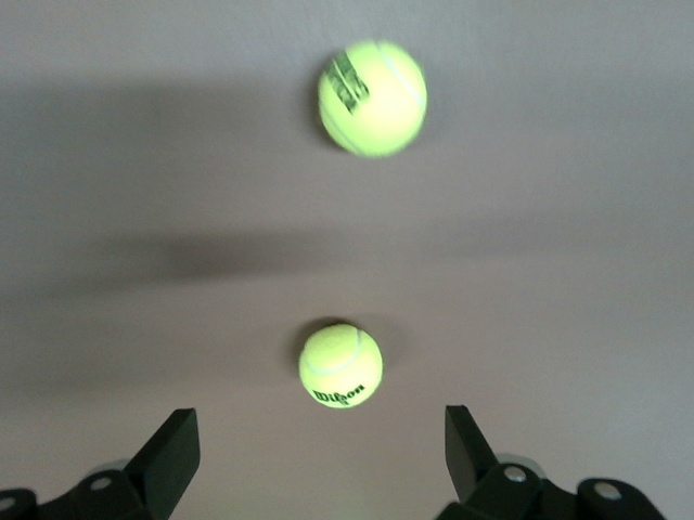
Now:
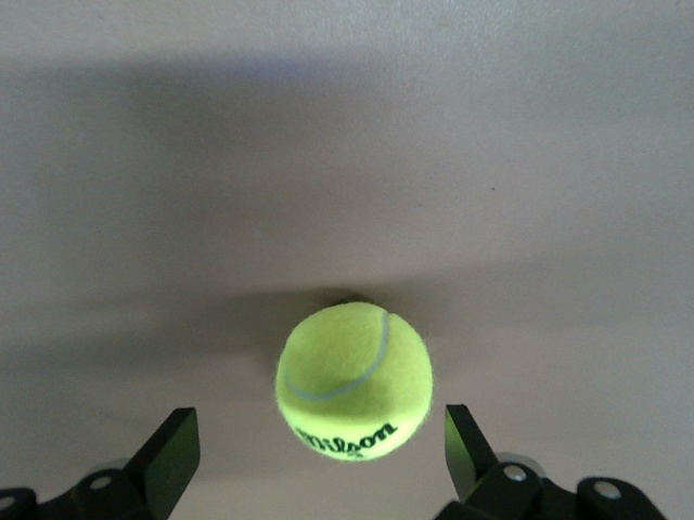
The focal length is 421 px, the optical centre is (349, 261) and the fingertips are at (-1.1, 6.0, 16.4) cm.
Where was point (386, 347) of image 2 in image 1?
[359, 347]
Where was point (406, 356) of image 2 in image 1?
[369, 352]
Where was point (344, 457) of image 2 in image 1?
[338, 405]
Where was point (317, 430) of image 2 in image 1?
[324, 389]
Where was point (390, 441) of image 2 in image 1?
[362, 394]
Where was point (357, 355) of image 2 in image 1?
[345, 351]
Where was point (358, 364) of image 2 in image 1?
[346, 356]
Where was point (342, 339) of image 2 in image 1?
[337, 343]
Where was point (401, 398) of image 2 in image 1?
[367, 373]
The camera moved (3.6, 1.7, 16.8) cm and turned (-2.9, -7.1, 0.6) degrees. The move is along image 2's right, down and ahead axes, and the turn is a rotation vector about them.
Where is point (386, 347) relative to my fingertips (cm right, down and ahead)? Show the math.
Same point in image 1: (359, 347)
Lens distortion: small
With the camera's turn undone = (359, 347) rotated by (2.9, 7.1, -0.6) degrees = (412, 325)
Parallax in x = 412 - 386 = 26 px
Pixels from centre = 412 - 349 = 63 px
Depth = (focal length × move right - pixels from centre × move ahead) / parallax = (421 × 3.6 - 63 × 16.8) / 26 = (1515.6 - 1058.4) / 26 = 457.2 / 26 = 17.6 cm
Right of the camera = (x - centre x) × depth / focal length = (386 - 349) × 17.6 / 421 = 1.5 cm
Down from the camera = (y - centre y) × depth / focal length = (347 - 261) × 17.6 / 421 = 3.6 cm
From the fingertips = (right, down, depth) - fingertips = (1.5, 3.6, 17.6) - (-1.1, 6.0, 16.4) = (2.6, -2.4, 1.2) cm
Is that point where the fingertips would close? no
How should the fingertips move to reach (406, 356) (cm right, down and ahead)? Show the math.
Same point in image 1: (369, 352)
Lens distortion: small
With the camera's turn undone = (369, 352) rotated by (2.9, 7.1, -0.6) degrees = (422, 330)
Parallax in y = 330 - 356 = -26 px
Pixels from centre = 330 - 261 = 69 px
Depth = (focal length × move down - pixels from centre × move ahead) / parallax = (421 × 1.7 - 69 × 16.8) / (-26) = (715.7 - 1159.2) / (-26) = -443.5 / (-26) = 17.1 cm
Right of the camera = (x - centre x) × depth / focal length = (406 - 349) × 17.1 / 421 = 2.3 cm
Down from the camera = (y - centre y) × depth / focal length = (356 - 261) × 17.1 / 421 = 3.9 cm
From the fingertips = (right, down, depth) - fingertips = (2.3, 3.9, 17.1) - (-1.1, 6.0, 16.4) = (3.4, -2.1, 0.7) cm
Is that point where the fingertips would close? no
